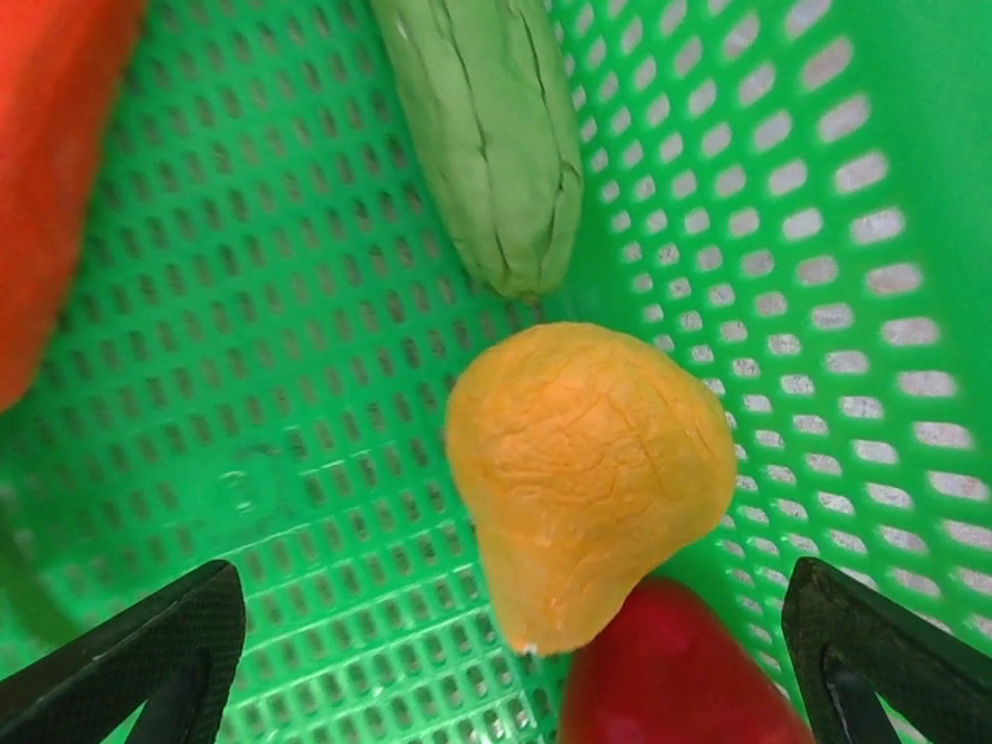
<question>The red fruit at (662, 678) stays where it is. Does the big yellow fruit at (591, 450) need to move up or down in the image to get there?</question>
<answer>down</answer>
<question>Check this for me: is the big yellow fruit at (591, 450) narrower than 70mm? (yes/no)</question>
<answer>yes</answer>
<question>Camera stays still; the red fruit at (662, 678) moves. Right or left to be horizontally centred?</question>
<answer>left</answer>
